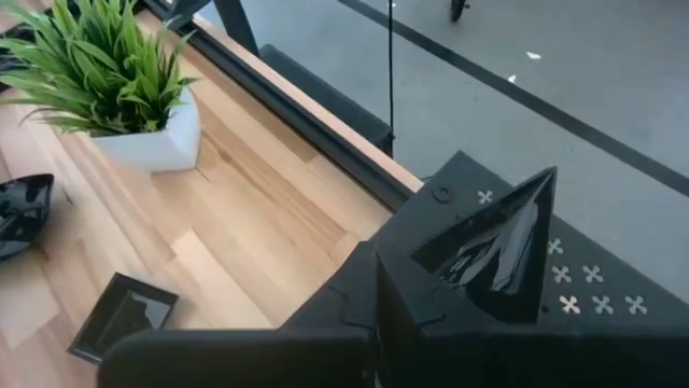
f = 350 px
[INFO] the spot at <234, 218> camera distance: 310 millimetres.
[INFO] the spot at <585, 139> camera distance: 1280 millimetres.
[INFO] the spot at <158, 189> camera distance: 332 millimetres.
